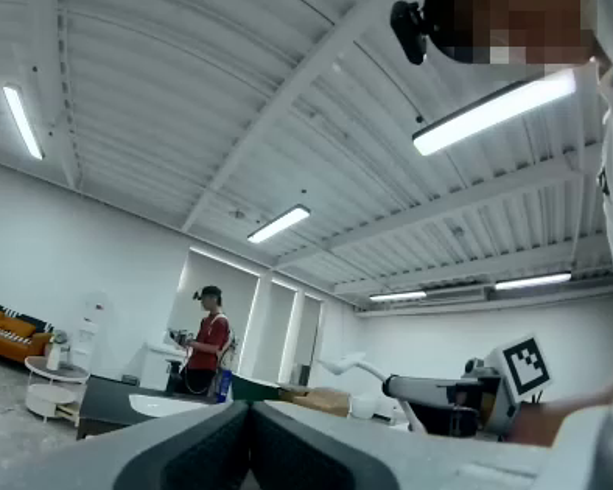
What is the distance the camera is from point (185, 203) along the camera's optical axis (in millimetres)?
3285

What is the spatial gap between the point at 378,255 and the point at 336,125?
260.9cm

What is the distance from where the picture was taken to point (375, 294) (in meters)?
5.291

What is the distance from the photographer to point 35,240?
2119 millimetres

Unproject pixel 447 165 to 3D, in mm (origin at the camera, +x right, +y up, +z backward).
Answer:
(1397, 802, -2266)

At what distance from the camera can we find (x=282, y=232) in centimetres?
384.4

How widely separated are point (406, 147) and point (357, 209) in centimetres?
107.0

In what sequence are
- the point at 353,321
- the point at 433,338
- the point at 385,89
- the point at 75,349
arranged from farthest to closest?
1. the point at 353,321
2. the point at 433,338
3. the point at 75,349
4. the point at 385,89

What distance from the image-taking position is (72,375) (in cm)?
116.0

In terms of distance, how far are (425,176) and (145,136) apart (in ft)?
9.784

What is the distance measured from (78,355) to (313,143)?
3.907m

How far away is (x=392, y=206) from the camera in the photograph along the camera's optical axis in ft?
9.647

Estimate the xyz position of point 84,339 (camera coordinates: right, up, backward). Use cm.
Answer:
(-295.9, -120.3, -209.3)

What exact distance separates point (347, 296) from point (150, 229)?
4841mm

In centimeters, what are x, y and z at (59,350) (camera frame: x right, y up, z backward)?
(-205.9, -83.3, -115.8)

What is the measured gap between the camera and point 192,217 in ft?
10.688

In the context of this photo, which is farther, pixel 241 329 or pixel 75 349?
pixel 241 329

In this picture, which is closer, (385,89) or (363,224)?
(385,89)

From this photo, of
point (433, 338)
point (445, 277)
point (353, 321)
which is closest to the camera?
point (445, 277)

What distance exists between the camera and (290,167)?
255.5 centimetres

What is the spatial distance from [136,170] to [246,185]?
154.9 cm

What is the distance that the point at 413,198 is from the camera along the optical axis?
2.767 metres
